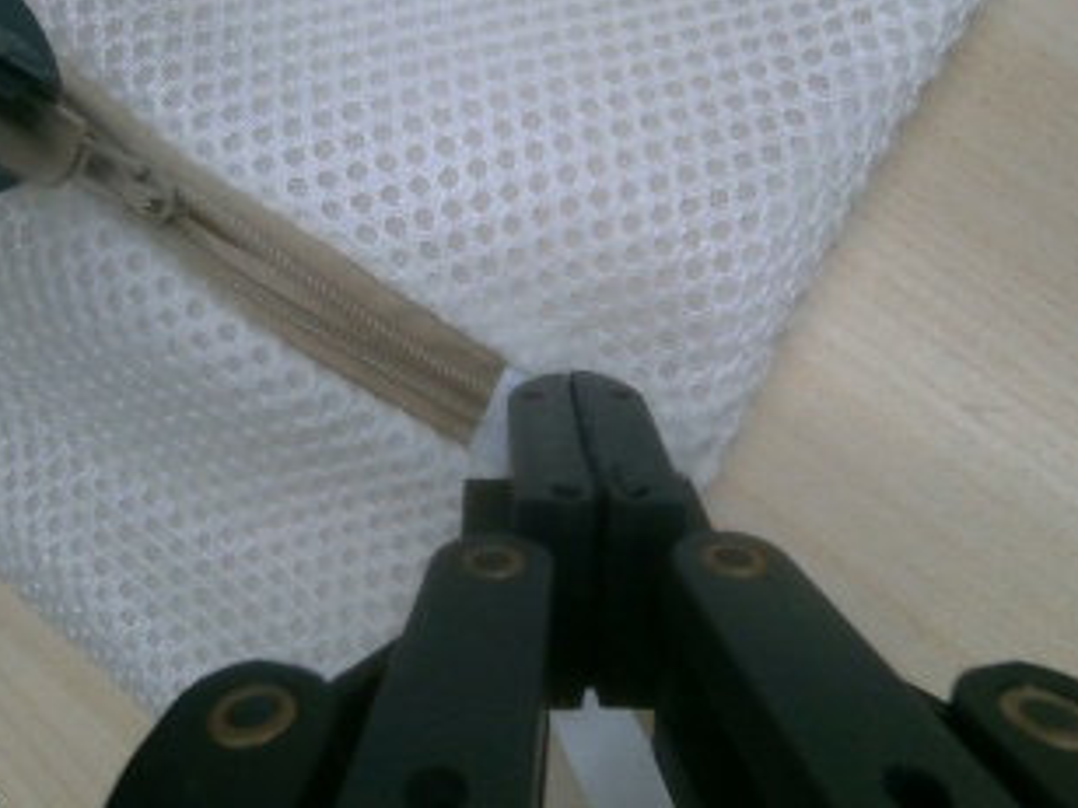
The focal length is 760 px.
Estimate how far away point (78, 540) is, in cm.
11.9
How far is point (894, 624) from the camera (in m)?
0.11
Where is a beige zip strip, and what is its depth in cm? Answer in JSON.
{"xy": [306, 292], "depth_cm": 11.4}
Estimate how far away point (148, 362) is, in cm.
11.6
